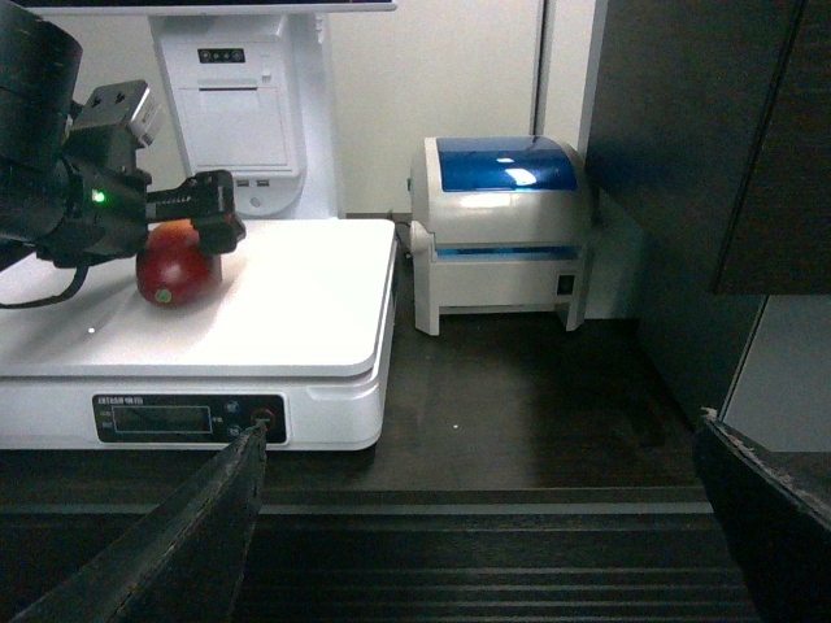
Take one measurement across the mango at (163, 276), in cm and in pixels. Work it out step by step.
Physical size ≈ 5.2 cm
Edge pixels: (141, 295), (199, 246)
Size in the image = √((199 − 141)² + (295 − 246)²) = 76 px
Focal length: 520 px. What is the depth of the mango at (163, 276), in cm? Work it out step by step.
Depth = focal length × physical size / size in the image = 520 × 5.2 / 76 = 35.6 cm
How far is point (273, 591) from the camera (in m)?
0.406
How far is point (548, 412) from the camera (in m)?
0.436
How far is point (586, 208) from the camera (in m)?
0.478
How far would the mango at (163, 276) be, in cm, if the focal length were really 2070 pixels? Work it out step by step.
Depth = focal length × physical size / size in the image = 2070 × 5.2 / 76 = 141.6 cm
